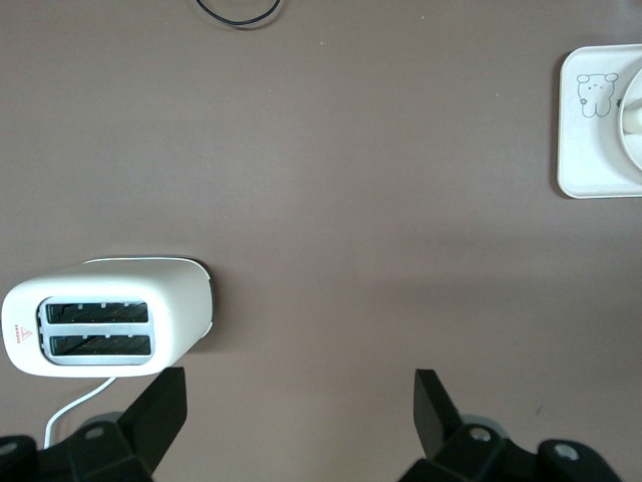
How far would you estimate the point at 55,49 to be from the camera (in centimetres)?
59.4

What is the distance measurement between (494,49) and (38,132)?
0.717 m

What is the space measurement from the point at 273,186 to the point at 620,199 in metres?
0.542

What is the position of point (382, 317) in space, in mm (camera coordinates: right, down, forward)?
(95, 117, 629)

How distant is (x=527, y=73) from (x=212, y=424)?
29.70 inches

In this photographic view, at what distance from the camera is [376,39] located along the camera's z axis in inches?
22.93

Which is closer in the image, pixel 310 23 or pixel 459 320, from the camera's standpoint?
pixel 310 23

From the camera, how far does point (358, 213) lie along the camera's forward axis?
0.612 m

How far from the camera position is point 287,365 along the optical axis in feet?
2.104

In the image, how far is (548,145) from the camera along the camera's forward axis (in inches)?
23.38

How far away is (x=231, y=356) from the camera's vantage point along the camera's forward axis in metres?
0.642

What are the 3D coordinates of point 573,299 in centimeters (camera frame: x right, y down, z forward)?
(40.0, 8.7, 61.9)

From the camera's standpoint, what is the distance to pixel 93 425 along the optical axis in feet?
0.351

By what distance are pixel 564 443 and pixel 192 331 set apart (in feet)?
1.702

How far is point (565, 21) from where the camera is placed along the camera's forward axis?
574mm

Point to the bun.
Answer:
(634, 117)
